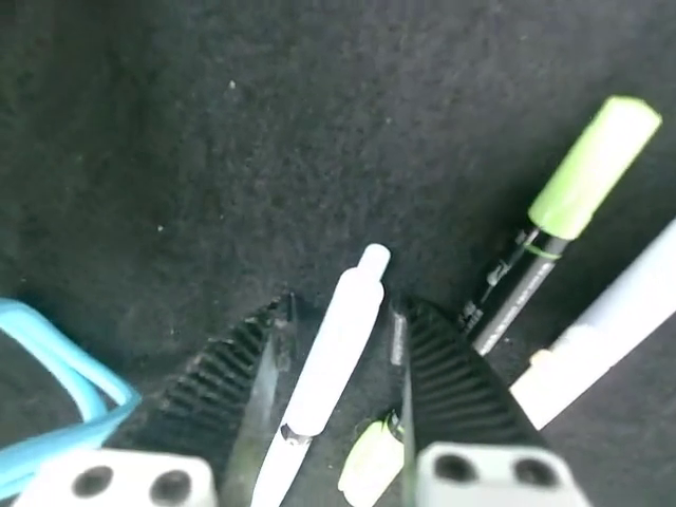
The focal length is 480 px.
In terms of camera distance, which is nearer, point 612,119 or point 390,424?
point 612,119

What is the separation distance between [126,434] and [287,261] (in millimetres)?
56

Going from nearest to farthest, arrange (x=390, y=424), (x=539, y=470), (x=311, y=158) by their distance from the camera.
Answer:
(x=539, y=470), (x=311, y=158), (x=390, y=424)

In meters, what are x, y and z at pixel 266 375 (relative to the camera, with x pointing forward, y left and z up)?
(0.114, 0.016, -0.030)

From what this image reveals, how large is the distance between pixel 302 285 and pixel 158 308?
0.150 ft

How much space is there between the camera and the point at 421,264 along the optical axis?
0.12 meters

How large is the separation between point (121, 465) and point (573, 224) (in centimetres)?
9.8

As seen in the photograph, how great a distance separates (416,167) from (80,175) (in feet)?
0.27

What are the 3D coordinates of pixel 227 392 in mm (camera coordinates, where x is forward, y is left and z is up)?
(100, 22, -30)

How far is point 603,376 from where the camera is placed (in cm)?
13.1

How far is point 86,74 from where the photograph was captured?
0.342ft

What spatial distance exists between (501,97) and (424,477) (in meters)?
0.07

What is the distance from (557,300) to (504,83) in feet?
0.19

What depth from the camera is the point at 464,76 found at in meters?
0.10

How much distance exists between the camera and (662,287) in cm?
10.6

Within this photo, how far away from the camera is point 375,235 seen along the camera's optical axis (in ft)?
0.39

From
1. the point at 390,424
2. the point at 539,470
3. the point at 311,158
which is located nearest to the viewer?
the point at 539,470

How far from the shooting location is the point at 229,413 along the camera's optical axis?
0.10 m

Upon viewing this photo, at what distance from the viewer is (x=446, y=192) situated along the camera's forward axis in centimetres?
11.0

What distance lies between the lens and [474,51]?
0.304 ft

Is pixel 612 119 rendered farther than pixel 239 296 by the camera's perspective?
No

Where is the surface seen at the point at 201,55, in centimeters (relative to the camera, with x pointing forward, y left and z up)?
(10.0, 2.7, 4.0)
